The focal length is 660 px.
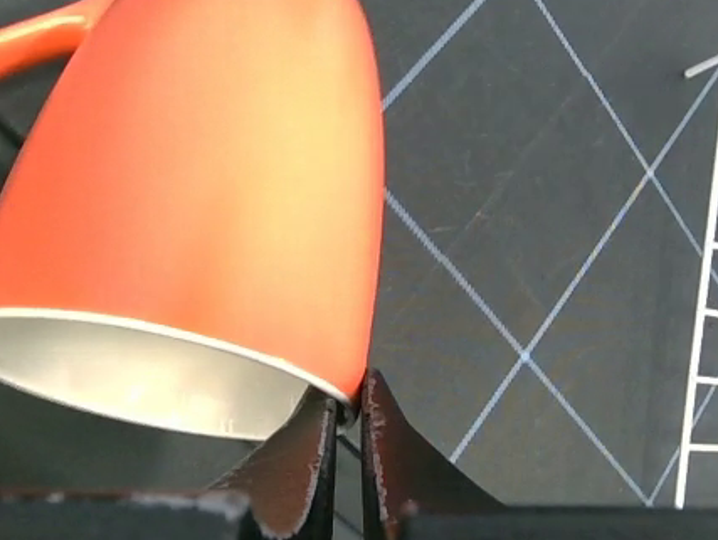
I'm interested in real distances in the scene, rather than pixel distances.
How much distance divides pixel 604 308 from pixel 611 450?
0.202 feet

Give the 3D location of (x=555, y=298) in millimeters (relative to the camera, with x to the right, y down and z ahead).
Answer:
(80, 12, 266)

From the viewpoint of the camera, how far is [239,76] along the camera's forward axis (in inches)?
4.86

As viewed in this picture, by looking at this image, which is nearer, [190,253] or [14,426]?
[190,253]

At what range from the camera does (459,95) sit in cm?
24.7

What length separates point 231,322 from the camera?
4.25 inches

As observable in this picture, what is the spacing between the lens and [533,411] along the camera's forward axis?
259 millimetres

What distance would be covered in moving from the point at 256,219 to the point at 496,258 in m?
0.154

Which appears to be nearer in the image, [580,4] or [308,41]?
[308,41]

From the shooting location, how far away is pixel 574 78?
0.275 meters

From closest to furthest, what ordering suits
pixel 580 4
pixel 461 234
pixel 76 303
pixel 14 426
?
pixel 76 303 → pixel 14 426 → pixel 461 234 → pixel 580 4

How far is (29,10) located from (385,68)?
0.363 ft

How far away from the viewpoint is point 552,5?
271 millimetres

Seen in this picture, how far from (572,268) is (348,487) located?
0.422ft

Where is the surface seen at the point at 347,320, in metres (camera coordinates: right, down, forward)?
(-0.002, 0.010, 0.129)

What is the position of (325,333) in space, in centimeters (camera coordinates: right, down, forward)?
(-0.6, 1.2, 12.2)

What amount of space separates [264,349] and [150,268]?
0.023m

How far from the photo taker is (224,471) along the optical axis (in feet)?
0.646

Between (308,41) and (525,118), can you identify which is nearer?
(308,41)

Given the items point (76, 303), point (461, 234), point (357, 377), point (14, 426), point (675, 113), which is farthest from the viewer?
point (675, 113)

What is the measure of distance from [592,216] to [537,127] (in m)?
0.046

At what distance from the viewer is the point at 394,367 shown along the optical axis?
22.9 centimetres

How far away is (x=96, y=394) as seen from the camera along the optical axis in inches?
5.99
